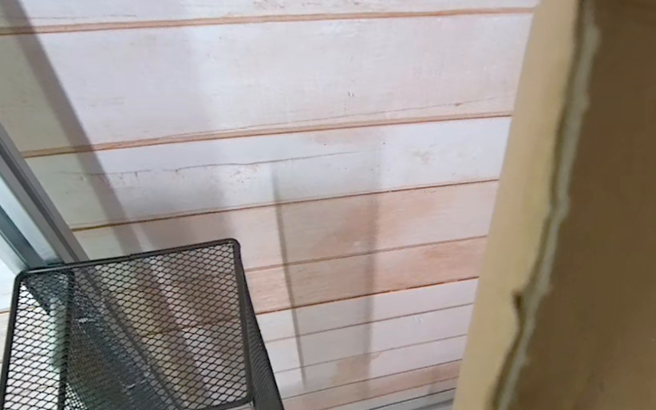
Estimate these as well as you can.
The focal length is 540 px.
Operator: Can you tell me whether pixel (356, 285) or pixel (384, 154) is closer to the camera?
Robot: pixel (384, 154)
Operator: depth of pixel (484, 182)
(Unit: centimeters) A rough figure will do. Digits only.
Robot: 44
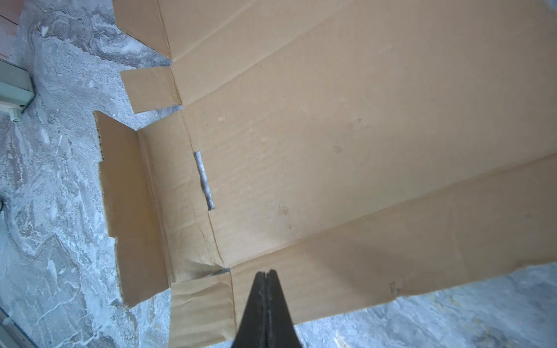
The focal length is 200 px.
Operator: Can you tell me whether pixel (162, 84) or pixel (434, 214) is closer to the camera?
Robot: pixel (434, 214)
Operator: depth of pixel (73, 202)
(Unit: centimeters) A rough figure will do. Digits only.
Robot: 26
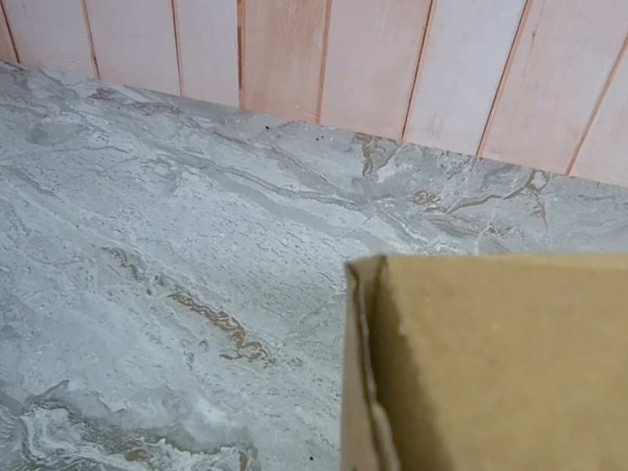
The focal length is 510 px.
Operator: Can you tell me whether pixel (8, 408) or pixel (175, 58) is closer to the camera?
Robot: pixel (8, 408)
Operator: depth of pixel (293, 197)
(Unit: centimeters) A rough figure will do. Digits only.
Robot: 36
